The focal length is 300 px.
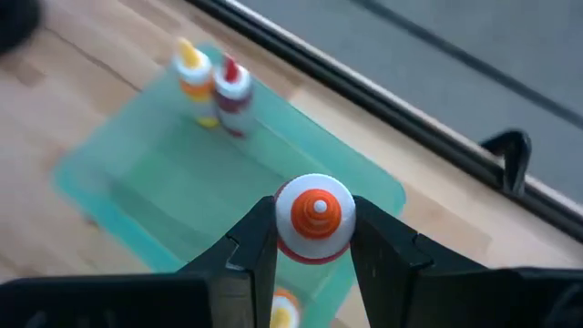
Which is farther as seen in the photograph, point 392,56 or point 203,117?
point 392,56

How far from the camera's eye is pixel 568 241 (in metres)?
0.329

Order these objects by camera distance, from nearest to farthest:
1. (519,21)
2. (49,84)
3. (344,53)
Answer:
(49,84)
(344,53)
(519,21)

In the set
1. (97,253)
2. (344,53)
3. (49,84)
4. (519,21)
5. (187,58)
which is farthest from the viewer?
(519,21)

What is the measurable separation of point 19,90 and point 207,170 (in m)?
0.235

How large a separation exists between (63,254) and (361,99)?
13.82 inches

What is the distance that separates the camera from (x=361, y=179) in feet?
1.088

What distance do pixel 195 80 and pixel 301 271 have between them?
0.206m

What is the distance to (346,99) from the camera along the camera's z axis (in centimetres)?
36.4

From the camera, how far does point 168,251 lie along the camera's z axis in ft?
0.958

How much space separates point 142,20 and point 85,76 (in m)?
0.101

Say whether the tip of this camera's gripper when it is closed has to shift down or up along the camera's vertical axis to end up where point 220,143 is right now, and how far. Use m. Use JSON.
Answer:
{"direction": "up", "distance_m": 0.042}

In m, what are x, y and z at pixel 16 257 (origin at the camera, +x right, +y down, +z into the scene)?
(-0.260, 0.089, 0.278)

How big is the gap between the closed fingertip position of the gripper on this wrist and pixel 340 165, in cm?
23.1

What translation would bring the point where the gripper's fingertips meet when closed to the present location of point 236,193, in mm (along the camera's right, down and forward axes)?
(-69, 13, 207)

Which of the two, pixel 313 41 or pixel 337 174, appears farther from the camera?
pixel 313 41

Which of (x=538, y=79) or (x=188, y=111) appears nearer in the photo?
(x=188, y=111)

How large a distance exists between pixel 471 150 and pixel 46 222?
45.9 centimetres

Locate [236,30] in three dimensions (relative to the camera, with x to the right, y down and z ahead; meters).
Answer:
(-0.071, -0.173, 0.382)

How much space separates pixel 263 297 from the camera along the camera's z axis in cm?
7.4

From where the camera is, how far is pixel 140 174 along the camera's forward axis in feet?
1.030

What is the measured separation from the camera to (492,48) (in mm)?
1544

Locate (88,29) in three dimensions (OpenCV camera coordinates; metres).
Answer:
(-0.253, -0.168, 0.366)

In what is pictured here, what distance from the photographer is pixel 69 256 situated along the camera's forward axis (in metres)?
0.282

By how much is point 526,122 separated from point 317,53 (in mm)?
1514

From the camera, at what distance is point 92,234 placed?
0.290m

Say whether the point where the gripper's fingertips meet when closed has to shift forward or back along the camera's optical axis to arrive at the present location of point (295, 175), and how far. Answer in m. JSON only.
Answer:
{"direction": "forward", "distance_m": 0.219}
